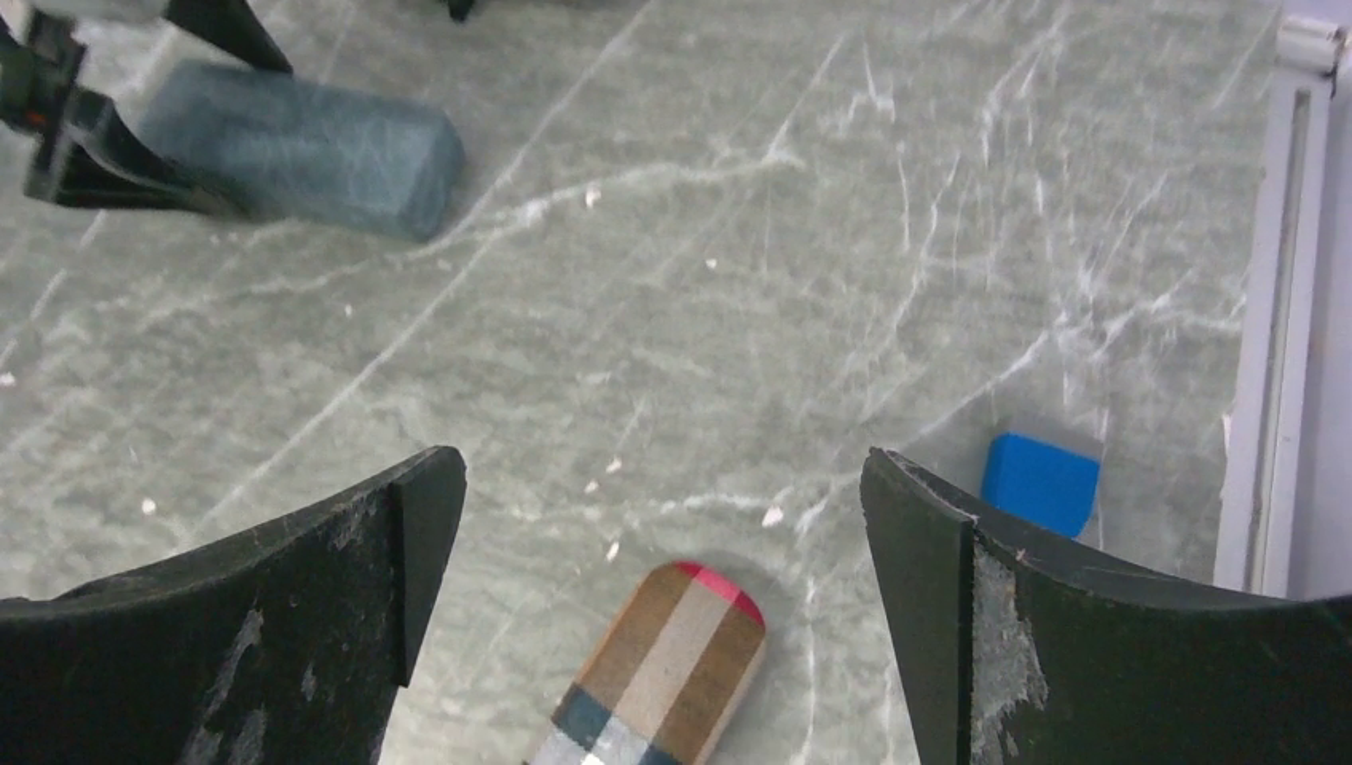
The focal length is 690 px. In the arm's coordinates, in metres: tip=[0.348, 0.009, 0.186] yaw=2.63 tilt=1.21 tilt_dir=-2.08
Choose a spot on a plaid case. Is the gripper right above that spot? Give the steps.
Plaid case: at (649, 702)
Where the gripper would land: (689, 549)
Error right in the image ≈ -0.013 m
Error up in the image ≈ -0.060 m
Image right, in the arm's axes = (cos(yaw), sin(yaw)) = (cos(2.63), sin(2.63)) = (-0.872, 0.490)
Image up, in the arm's axes = (-sin(yaw), cos(yaw)) = (-0.490, -0.872)
Move = error right · image right + error up · image up = -0.013 · (-0.872, 0.490) + (-0.060) · (-0.490, -0.872) = (0.041, 0.046) m
New position = tip + move = (0.348, 0.009) + (0.041, 0.046) = (0.389, 0.055) m
Length of the move = √(0.041² + 0.046²) = 0.062 m
Lined up (within 0.02 m)? 0.062 ≥ 0.02, so no
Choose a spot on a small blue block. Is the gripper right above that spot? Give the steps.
Small blue block: at (1040, 485)
Where the gripper would land: (689, 549)
Error right in the image ≈ 0.155 m
Error up in the image ≈ 0.025 m
Image right, in the arm's axes = (cos(yaw), sin(yaw)) = (cos(2.63), sin(2.63)) = (-0.872, 0.490)
Image up, in the arm's axes = (-sin(yaw), cos(yaw)) = (-0.490, -0.872)
Move = error right · image right + error up · image up = 0.155 · (-0.872, 0.490) + 0.025 · (-0.490, -0.872) = (-0.147, 0.054) m
New position = tip + move = (0.348, 0.009) + (-0.147, 0.054) = (0.201, 0.063) m
Length of the move = √((-0.147)² + 0.054²) = 0.157 m
Lined up (within 0.02 m)? 0.157 ≥ 0.02, so no
